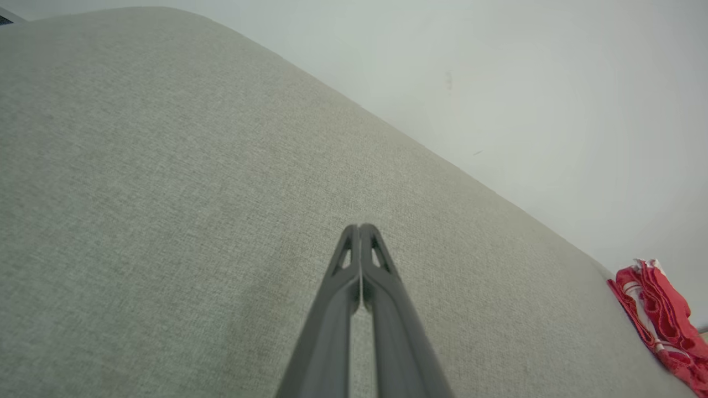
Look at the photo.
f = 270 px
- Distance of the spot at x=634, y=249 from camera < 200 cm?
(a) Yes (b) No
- a
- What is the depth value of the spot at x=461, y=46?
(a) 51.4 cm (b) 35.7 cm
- a
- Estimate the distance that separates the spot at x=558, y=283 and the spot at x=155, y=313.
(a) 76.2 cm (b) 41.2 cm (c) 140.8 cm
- b
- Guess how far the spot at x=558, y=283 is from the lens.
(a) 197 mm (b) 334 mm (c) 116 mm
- b
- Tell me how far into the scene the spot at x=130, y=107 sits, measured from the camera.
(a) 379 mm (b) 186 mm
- b
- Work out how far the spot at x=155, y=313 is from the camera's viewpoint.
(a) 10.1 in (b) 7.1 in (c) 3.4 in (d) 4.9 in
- d
